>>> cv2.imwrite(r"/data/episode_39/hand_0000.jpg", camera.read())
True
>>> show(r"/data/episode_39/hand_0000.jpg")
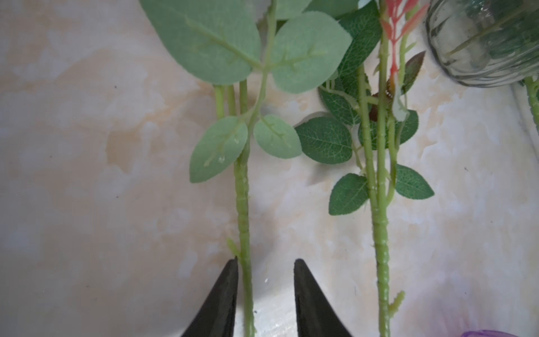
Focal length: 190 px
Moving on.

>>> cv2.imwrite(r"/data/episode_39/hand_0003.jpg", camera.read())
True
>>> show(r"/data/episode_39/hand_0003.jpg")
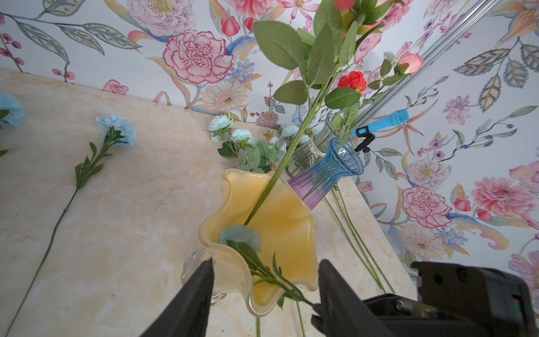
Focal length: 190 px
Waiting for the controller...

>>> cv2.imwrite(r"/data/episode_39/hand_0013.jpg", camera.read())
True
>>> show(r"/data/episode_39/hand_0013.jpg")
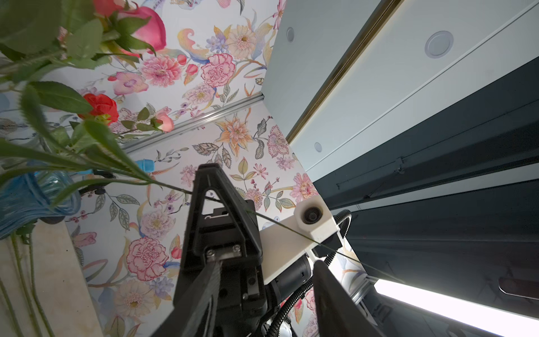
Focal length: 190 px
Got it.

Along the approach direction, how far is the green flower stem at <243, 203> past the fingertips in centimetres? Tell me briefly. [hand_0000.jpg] Close to 2.2 centimeters.
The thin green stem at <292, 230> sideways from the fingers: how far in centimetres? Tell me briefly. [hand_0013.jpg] For the thin green stem at <292, 230>: 2.4 centimeters right.
